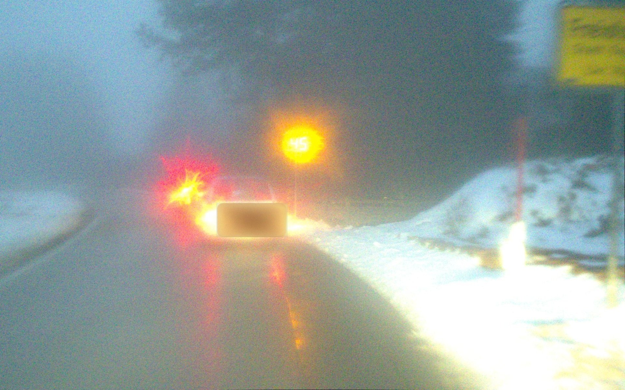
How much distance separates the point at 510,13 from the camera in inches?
321

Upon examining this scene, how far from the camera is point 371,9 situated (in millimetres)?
28865

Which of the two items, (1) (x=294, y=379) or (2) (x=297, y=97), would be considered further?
(2) (x=297, y=97)

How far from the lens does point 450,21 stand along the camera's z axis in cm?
2724

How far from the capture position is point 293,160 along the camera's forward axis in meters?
31.7

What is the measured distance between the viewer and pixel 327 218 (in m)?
31.1

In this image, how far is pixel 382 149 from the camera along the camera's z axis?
27.2m

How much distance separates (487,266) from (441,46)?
14.6 metres

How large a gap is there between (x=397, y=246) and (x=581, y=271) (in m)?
8.22

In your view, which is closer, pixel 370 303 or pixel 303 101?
pixel 370 303

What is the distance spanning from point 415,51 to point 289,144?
8636 millimetres

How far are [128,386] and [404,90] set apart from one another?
1914 centimetres

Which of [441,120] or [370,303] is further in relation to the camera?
[441,120]

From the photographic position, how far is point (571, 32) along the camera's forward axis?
7939 millimetres

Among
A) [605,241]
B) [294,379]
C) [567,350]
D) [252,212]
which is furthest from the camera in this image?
[252,212]

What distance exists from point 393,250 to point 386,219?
28.1 ft

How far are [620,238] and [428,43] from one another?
878 cm

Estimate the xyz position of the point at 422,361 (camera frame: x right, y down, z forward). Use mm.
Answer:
(905, 1372, 9042)

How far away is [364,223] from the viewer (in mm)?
26298

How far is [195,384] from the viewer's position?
314 inches

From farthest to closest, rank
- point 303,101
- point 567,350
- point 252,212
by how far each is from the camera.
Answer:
point 303,101
point 252,212
point 567,350

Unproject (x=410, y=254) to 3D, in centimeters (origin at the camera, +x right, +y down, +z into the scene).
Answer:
(149, 94, 1667)

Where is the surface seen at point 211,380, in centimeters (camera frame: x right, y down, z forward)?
(-72, 138, 815)
